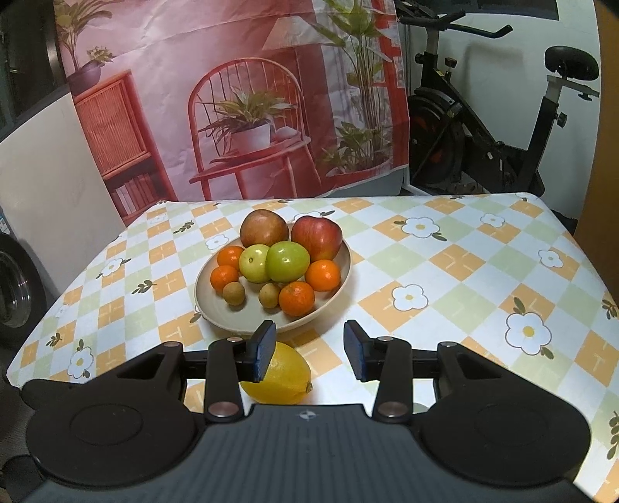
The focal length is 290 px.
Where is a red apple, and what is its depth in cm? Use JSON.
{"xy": [319, 235], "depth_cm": 32.6}
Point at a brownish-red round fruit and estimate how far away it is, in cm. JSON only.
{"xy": [263, 226], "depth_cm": 36.5}
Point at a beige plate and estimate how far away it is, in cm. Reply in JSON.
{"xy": [241, 320], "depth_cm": 31.5}
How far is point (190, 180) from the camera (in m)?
0.892
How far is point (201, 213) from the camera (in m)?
0.576
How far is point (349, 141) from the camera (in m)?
1.094
